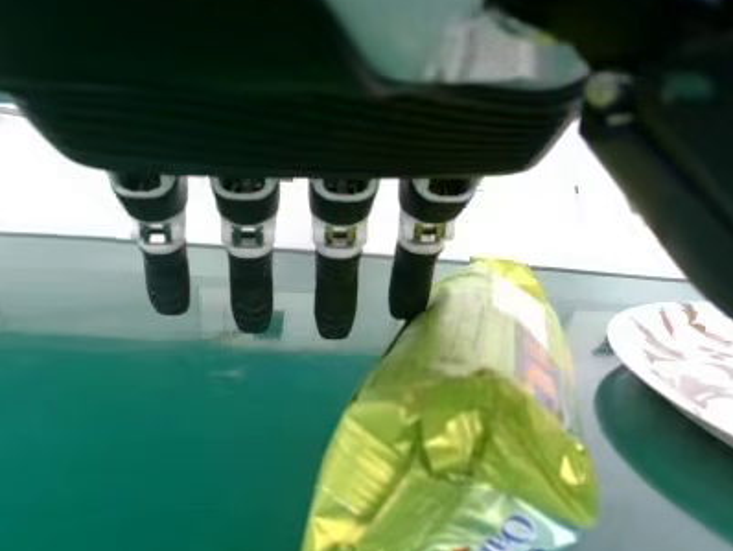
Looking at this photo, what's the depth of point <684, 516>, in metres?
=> 0.189 metres, roughly.
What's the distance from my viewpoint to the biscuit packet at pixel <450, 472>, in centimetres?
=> Its depth is about 11.7 centimetres.
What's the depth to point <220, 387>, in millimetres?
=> Point <220, 387> sits about 244 millimetres away.
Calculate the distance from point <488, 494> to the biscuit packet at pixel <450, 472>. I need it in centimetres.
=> The distance is about 0.8 centimetres.
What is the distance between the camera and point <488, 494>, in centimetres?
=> I'd say 11.7 centimetres.
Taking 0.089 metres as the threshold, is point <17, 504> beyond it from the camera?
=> Yes
